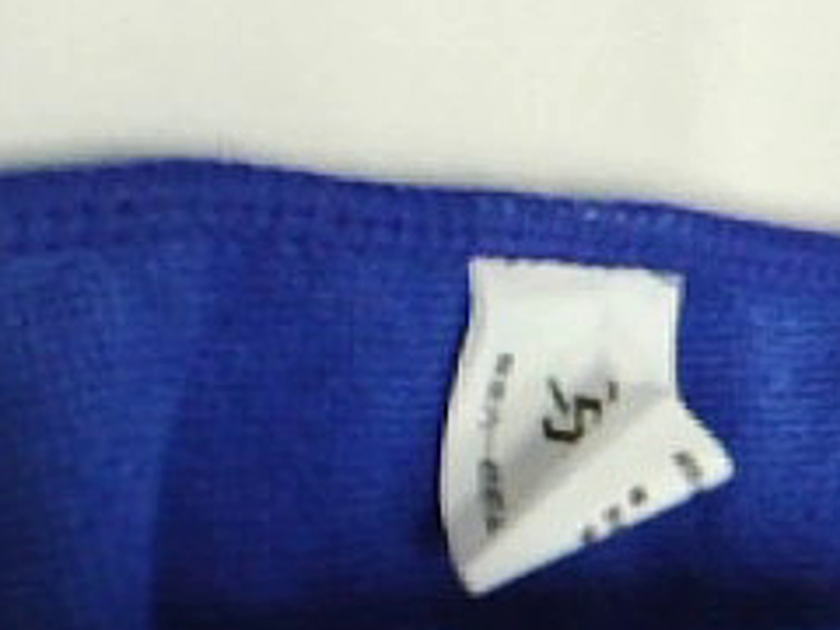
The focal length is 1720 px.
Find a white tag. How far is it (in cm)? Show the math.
Pixel: (565, 418)
Endpoints: (521, 260), (598, 540)
Size in the image = √((598 − 521)² + (540 − 260)²) = 290 px
Physical size ≈ 2.3 cm
Depth = focal length × physical size / size in the image = 1720 × 2.3 / 290 = 13.6 cm
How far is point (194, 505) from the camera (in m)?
0.123
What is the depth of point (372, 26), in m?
0.135
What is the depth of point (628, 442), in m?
0.140
